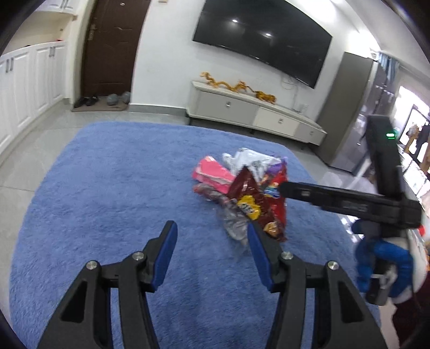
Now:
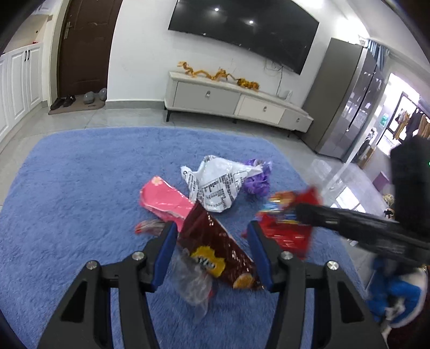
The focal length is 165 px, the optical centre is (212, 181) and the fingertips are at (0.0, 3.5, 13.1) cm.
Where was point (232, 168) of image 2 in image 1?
[260, 157]
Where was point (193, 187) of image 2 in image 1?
[233, 167]
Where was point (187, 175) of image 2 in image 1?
[229, 159]
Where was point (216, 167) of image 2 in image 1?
[248, 156]
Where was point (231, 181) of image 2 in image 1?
[259, 166]
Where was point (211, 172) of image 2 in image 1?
[244, 159]
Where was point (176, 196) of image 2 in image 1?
[223, 170]
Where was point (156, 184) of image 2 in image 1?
[208, 160]
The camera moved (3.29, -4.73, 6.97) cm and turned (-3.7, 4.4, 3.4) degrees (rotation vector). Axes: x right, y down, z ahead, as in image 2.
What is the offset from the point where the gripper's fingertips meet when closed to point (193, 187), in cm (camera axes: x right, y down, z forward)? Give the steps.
Match in image 1: (233, 167)
Lens distortion: small
Corrected for the turn = (233, 167) rotated by (3.7, -4.4, -3.4) degrees = (219, 155)
Disparity in y = 155 - 187 = -32 px
Pixels from centre = 155 - 181 = -26 px
Depth = (focal length * move down - pixels from centre * move ahead) / disparity = (165 * (-4.73) - (-26) * 6.97) / (-32) = (-780.45 - (-181.22)) / (-32) = -599.23 / (-32) = 18.7 cm
Right of the camera = (x - centre x) * depth / focal length = (193 - 212) * 18.7 / 165 = -2.2 cm
Down from the camera = (y - centre y) * depth / focal length = (187 - 181) * 18.7 / 165 = 0.7 cm
From the fingertips = (right, down, depth) - fingertips = (-2.2, 0.7, 18.7) - (0.0, 3.5, 13.1) = (-2.2, -2.8, 5.6) cm
Would closing now pinch that exact spot? no
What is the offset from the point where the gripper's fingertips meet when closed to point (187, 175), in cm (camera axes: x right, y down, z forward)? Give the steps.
Match in image 1: (229, 159)
Lens distortion: small
Corrected for the turn = (229, 159) rotated by (3.7, -4.4, -3.4) degrees = (215, 148)
Disparity in x = 215 - 187 = 28 px
Pixels from centre = 215 - 212 = 3 px
Depth = (focal length * move right - pixels from centre * move ahead) / disparity = (165 * 3.29 - 3 * 6.97) / 28 = (542.85 - 20.91) / 28 = 521.94 / 28 = 18.6 cm
Right of the camera = (x - centre x) * depth / focal length = (187 - 212) * 18.6 / 165 = -2.8 cm
Down from the camera = (y - centre y) * depth / focal length = (175 - 181) * 18.6 / 165 = -0.7 cm
From the fingertips = (right, down, depth) - fingertips = (-2.8, -0.7, 18.6) - (0.0, 3.5, 13.1) = (-2.8, -4.2, 5.5) cm
Would closing now pinch that exact spot? no
